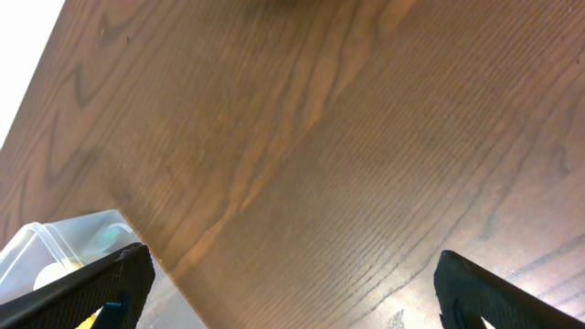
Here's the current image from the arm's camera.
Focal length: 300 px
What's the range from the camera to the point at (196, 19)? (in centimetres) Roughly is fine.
Somewhere near 31 cm.
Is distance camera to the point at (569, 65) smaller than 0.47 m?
yep
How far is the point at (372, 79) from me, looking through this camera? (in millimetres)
265 mm or so.
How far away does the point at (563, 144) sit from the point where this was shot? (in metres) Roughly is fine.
Close to 0.23 m.
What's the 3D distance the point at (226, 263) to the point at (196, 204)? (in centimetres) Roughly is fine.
About 8 cm.
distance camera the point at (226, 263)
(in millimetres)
The camera is 339 mm from the point at (226, 263).
